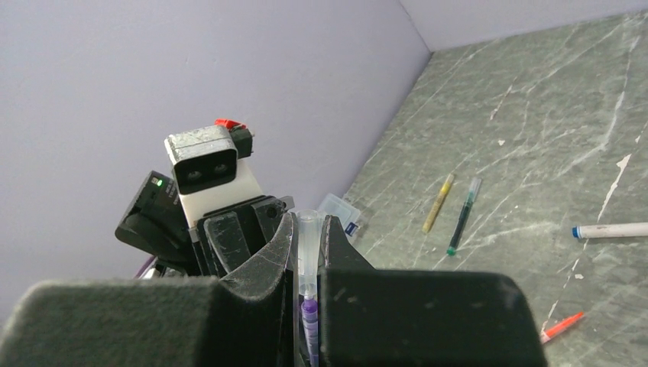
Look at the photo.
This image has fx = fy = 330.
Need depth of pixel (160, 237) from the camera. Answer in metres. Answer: 0.283 m.
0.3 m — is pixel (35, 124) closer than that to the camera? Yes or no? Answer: No.
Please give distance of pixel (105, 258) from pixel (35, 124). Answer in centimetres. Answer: 25.4 cm.
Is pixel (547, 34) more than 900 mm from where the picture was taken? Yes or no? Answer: No.
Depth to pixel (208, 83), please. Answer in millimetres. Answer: 648 mm.
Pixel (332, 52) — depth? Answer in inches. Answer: 30.3 in.
